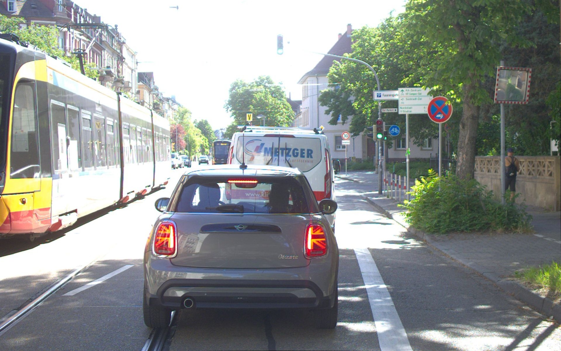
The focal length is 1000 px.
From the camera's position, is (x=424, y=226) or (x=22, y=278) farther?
(x=424, y=226)

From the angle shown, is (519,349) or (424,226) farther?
(424,226)

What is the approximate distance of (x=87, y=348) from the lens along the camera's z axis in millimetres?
8012

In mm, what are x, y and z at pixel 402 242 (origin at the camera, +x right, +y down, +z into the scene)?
(2339, 1321, 18896)

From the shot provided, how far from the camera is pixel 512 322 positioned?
9.82 meters

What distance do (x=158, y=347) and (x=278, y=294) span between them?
3.50 feet

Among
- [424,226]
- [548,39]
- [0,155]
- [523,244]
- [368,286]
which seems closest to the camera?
[368,286]

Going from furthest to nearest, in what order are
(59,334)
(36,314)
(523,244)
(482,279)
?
(523,244) → (482,279) → (36,314) → (59,334)

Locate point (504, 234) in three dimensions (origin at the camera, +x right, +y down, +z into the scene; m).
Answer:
(4.39, 1.21, 19.43)

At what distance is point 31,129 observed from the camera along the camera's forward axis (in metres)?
16.8

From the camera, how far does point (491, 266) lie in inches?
574

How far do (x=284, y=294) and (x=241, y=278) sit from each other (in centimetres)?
39

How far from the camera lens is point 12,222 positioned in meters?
15.4

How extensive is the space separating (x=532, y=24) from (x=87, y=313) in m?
18.4

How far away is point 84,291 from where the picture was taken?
1135cm

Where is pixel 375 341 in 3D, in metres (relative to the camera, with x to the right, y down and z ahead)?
(0.81, 1.41, 8.40)

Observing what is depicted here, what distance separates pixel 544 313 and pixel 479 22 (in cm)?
1062

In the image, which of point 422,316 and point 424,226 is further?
point 424,226

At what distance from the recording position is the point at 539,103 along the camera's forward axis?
24.5 m

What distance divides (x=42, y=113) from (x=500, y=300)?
8827 millimetres

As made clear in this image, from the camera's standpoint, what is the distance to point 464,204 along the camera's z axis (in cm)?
2017

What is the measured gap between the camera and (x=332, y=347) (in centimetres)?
810

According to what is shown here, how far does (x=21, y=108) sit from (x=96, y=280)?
4.61 m
